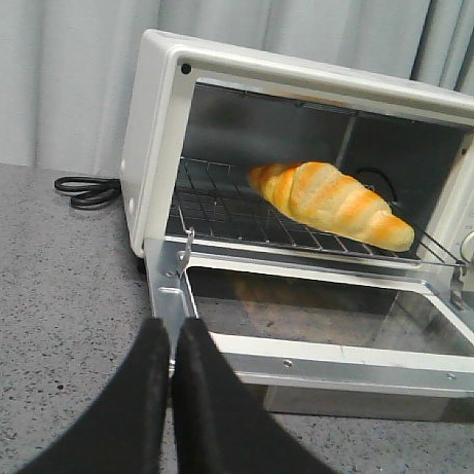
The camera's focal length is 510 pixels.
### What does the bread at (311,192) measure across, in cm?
The bread at (311,192) is approximately 5.3 centimetres in width.

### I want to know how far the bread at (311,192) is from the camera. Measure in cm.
Measured from the camera, the bread at (311,192) is 43.5 centimetres away.

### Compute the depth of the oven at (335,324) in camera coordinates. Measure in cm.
Relative to the camera, the oven at (335,324) sits at a depth of 44.4 centimetres.

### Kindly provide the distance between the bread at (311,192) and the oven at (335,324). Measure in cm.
The direct distance between the bread at (311,192) and the oven at (335,324) works out to 11.7 centimetres.

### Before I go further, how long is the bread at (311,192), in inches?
In real life, the bread at (311,192) is about 6.0 inches long.

